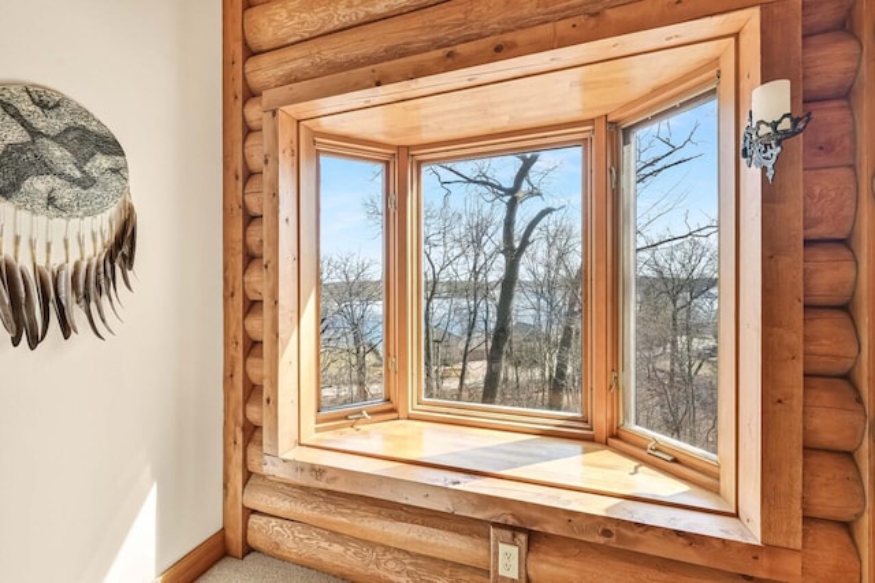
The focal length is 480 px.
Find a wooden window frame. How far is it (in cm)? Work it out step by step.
Pixel: (728, 283)
Endpoints: (695, 481), (707, 66)
Size in the image = sqrt((707 - 695)^2 + (481 - 66)^2) = 415 px
Actual size ≈ 118.7 cm
Distance from the camera = focal length * actual size / size in the image = 480 * 118.7 / 415 = 137.3 cm
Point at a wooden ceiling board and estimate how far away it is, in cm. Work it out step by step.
Pixel: (522, 100)
Endpoints: (313, 129), (732, 43)
Size in the image = sqrt((732 - 313)^2 + (129 - 43)^2) = 428 px
Actual size ≈ 147.7 cm
Distance from the camera = focal length * actual size / size in the image = 480 * 147.7 / 428 = 165.6 cm
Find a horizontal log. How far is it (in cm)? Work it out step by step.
Pixel: (375, 520)
Endpoints: (246, 490), (487, 548)
Size in the image = sqrt((487 - 246)^2 + (548 - 490)^2) = 248 px
Actual size ≈ 81.6 cm
Distance from the camera = focal length * actual size / size in the image = 480 * 81.6 / 248 = 157.9 cm
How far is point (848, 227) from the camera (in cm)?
119.7
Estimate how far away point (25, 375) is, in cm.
124.6
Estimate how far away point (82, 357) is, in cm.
136.6
